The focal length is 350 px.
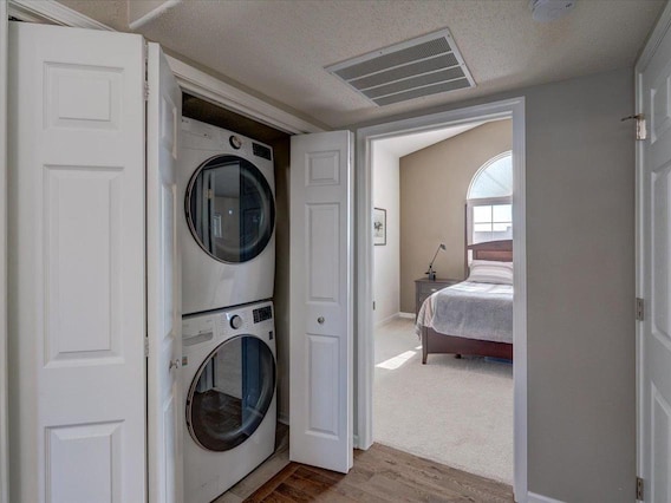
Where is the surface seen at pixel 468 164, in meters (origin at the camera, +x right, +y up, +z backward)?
(2.36, 1.53, -6.00)

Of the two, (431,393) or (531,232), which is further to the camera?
(431,393)

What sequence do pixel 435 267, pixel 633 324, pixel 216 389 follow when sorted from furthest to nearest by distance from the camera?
pixel 435 267 → pixel 216 389 → pixel 633 324

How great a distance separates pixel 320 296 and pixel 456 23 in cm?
157

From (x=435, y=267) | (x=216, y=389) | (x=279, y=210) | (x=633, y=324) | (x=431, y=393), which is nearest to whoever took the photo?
(x=633, y=324)

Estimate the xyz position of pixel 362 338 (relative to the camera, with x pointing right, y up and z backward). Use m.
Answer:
(0.19, -0.59, -2.36)

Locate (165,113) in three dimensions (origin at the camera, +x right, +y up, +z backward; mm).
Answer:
(-636, 519, -1337)

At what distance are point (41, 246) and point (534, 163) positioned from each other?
82.7 inches

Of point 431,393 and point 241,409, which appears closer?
point 241,409

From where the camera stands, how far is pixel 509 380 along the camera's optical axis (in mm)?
3451

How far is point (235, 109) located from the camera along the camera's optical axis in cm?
186

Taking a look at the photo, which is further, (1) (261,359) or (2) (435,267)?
(2) (435,267)

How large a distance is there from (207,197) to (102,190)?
2.38ft

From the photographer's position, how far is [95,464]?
117cm

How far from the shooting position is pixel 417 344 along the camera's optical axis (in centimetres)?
485

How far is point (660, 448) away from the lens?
1225 millimetres

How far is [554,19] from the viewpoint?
3.96 ft

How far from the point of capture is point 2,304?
3.47 ft

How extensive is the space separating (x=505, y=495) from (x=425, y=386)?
1514 mm

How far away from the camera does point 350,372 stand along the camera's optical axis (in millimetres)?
2125

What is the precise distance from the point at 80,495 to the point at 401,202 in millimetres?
6208

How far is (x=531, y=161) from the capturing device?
1769 millimetres

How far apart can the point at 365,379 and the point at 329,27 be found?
80.2 inches
